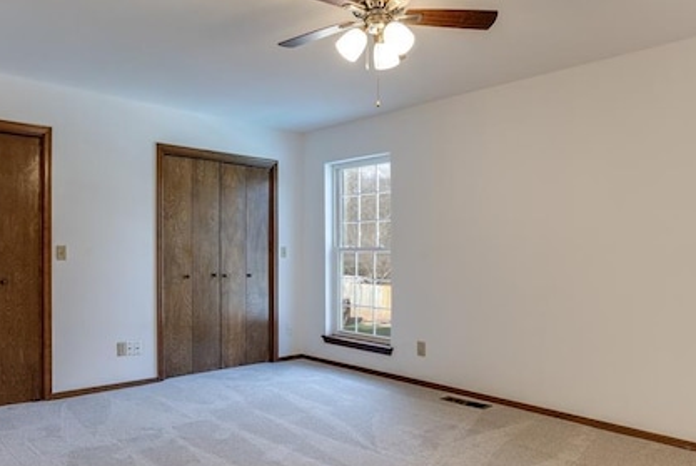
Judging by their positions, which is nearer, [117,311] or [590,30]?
[590,30]

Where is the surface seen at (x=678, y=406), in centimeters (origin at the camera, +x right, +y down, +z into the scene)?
(194, 102, 318)

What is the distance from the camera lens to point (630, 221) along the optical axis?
342cm

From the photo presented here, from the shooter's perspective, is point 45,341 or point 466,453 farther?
point 45,341

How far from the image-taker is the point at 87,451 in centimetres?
293

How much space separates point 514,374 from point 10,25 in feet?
12.7

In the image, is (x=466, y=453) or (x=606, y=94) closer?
(x=466, y=453)

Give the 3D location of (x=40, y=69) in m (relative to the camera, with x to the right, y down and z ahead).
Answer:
(-2.10, -1.12, 3.65)

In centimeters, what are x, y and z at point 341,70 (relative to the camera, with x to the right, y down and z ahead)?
(-5, -109, 365)

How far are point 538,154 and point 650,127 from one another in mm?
719

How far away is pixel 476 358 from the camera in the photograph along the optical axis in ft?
13.6

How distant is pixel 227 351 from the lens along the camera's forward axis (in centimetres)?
503

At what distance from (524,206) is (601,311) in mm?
888

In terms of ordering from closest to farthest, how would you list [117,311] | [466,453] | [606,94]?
[466,453] < [606,94] < [117,311]

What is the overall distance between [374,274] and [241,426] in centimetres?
210

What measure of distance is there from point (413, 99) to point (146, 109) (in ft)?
7.33

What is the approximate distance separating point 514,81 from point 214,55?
212cm

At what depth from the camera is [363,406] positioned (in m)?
3.83

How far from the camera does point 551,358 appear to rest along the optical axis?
12.3ft

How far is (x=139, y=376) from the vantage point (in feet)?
14.5

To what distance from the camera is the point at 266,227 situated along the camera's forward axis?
540 centimetres

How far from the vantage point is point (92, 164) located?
4.22 metres

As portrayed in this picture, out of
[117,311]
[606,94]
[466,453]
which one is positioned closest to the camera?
[466,453]
